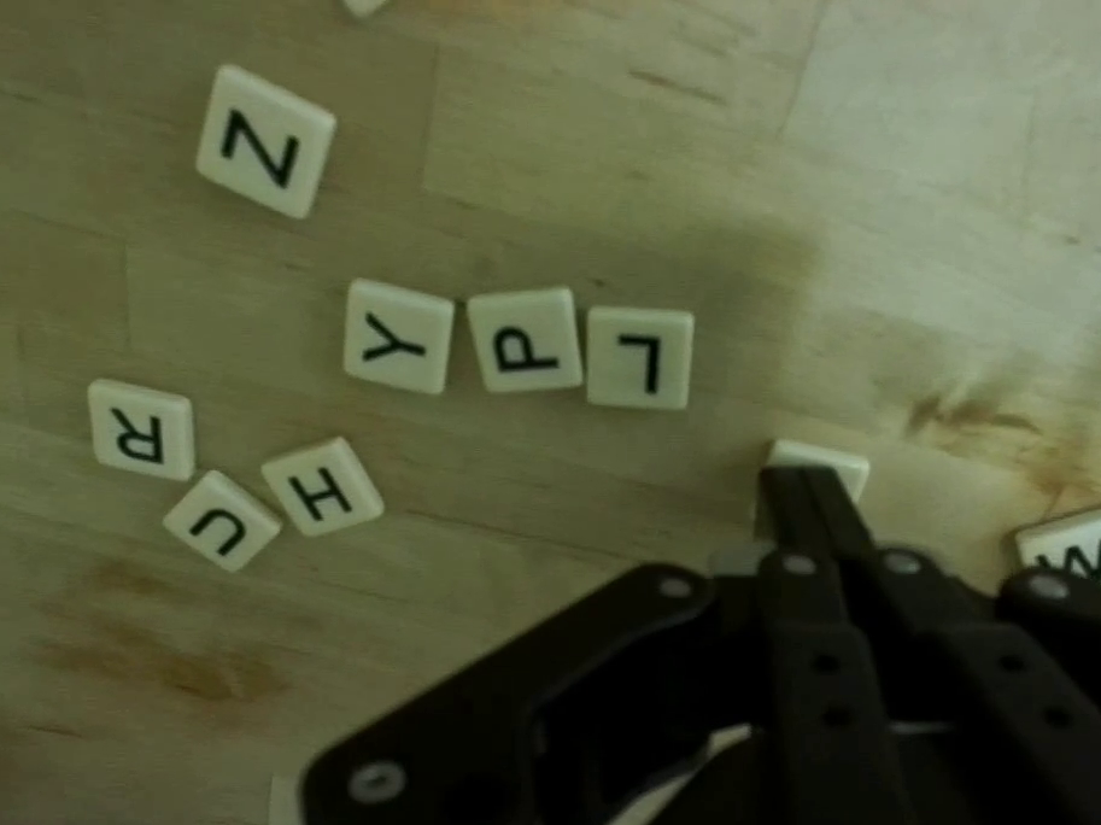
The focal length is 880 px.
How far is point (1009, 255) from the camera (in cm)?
14.9
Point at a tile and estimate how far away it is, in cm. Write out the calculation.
Pixel: (265, 140)
Edges: (207, 117), (323, 167)
Apparent size = sqrt((323 - 207)**2 + (167 - 117)**2) = 126 px
True size ~ 2.0 cm
Distance from the camera = focal length * true size / apparent size = 880 * 2.0 / 126 = 14.0 cm
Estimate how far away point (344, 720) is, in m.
0.221
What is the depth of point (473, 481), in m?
0.181
